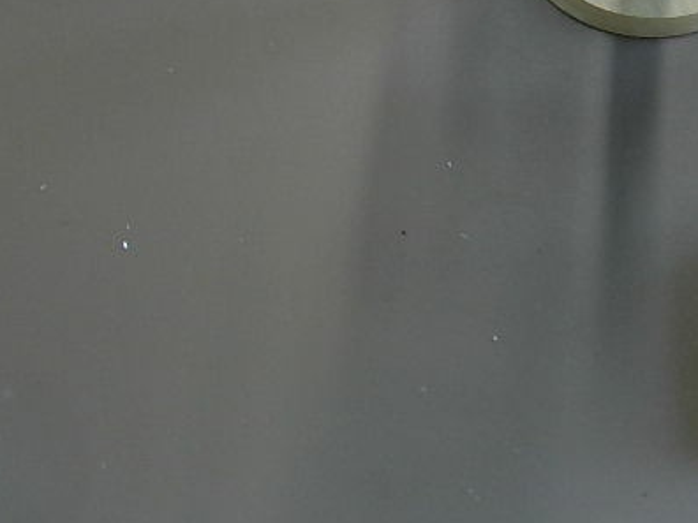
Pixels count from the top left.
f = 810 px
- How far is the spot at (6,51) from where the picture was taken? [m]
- 0.486 m
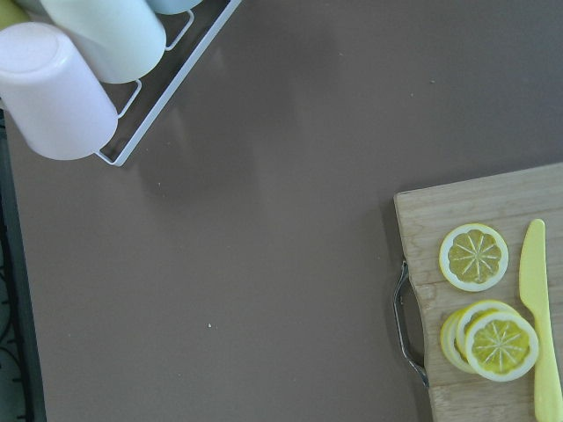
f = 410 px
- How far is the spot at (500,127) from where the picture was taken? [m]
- 0.377 m
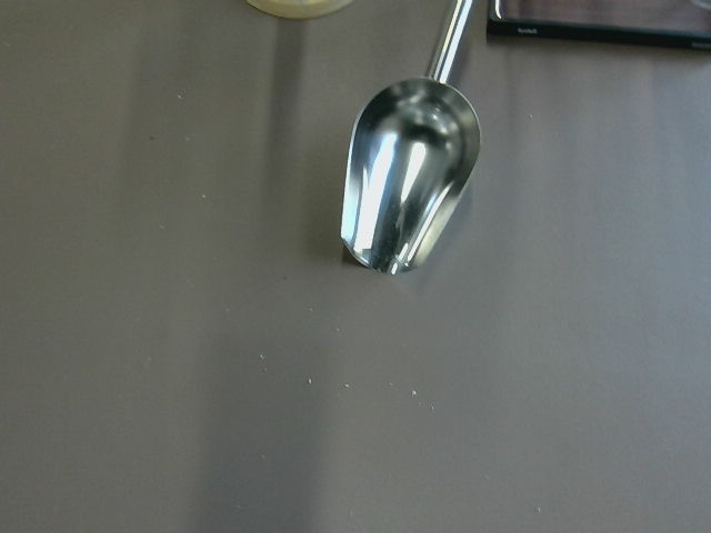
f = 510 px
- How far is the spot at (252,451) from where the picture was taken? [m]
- 0.388 m
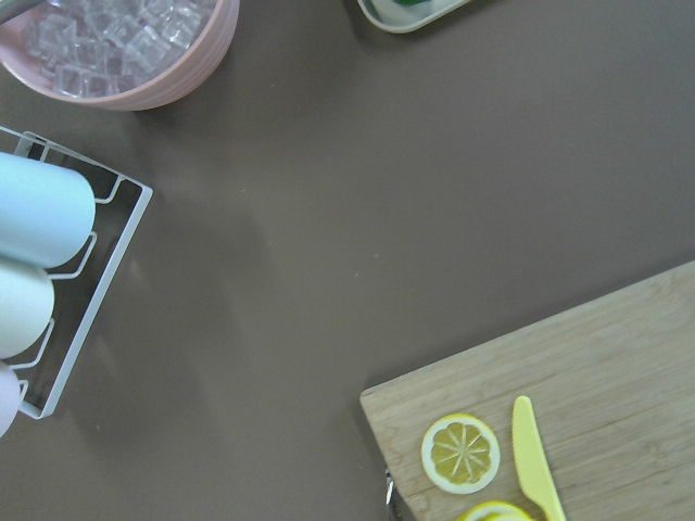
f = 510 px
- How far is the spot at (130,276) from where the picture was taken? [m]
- 0.443 m
